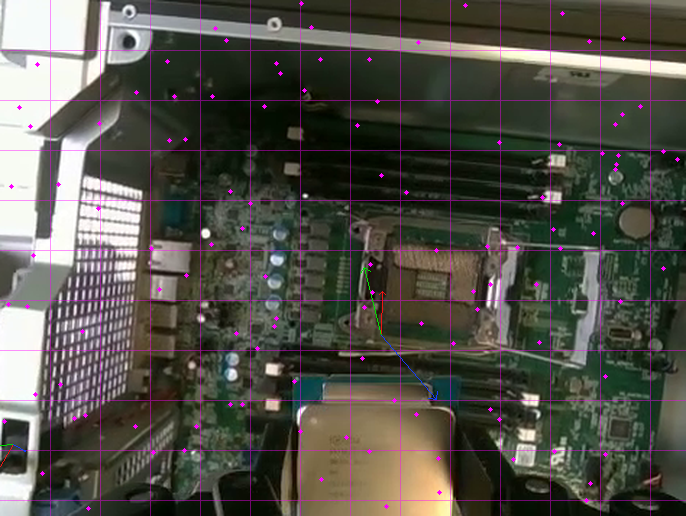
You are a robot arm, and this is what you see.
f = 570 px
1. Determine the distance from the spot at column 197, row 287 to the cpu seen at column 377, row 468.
9.2 inches
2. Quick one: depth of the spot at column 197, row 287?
13.6 inches
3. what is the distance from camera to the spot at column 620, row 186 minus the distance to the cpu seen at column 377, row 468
8.0 inches
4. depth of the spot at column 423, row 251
13.4 inches
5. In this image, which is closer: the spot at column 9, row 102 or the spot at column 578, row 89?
the spot at column 578, row 89
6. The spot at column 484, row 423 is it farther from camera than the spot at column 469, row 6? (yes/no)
yes
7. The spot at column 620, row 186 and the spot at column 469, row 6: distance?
7.7 inches
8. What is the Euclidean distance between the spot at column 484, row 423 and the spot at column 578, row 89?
7.7 inches
